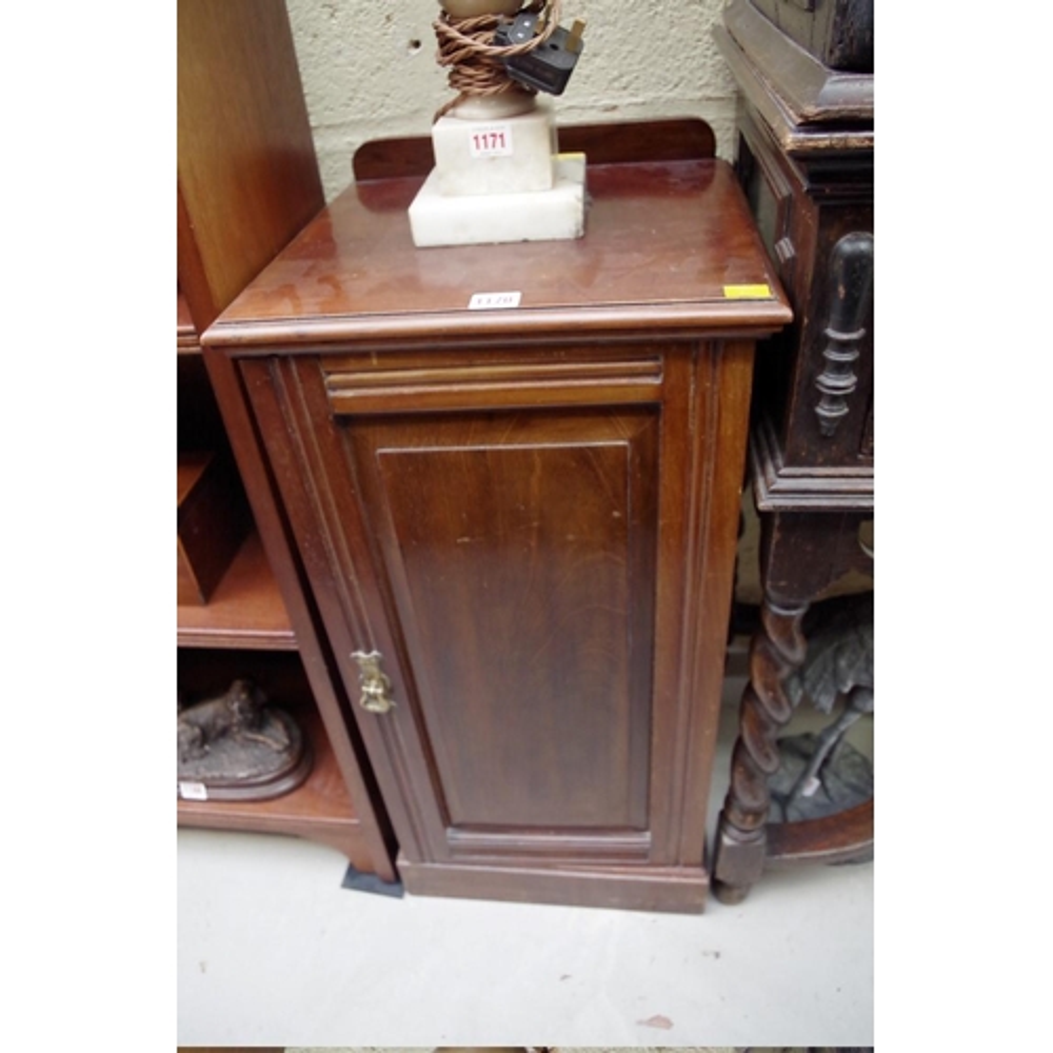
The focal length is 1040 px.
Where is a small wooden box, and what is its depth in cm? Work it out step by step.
Pixel: (207, 523)
Opposite edges: (199, 605), (213, 453)
Size in pixels = √((213 - 199)² + (605 - 453)²) = 153 px
Real size ≈ 16.0 cm
Distance from the camera = focal length · real size / size in pixels = 1040 · 16.0 / 153 = 108.8 cm
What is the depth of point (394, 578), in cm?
93.3
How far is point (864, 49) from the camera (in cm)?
67.9
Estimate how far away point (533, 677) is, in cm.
99.2
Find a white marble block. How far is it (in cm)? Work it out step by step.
Pixel: (504, 211)
Opposite edges: (411, 224), (584, 201)
Size in pixels = √((584 - 411)² + (224 - 201)²) = 175 px
Real size ≈ 14.7 cm
Distance from the camera = focal length · real size / size in pixels = 1040 · 14.7 / 175 = 87.4 cm
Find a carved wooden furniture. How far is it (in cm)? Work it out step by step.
Pixel: (521, 508)
Opposite edges: (546, 900), (565, 129)
Size in pixels = √((565 - 546)² + (900 - 129)²) = 771 px
Real size ≈ 66.1 cm
Distance from the camera = focal length · real size / size in pixels = 1040 · 66.1 / 771 = 89.2 cm
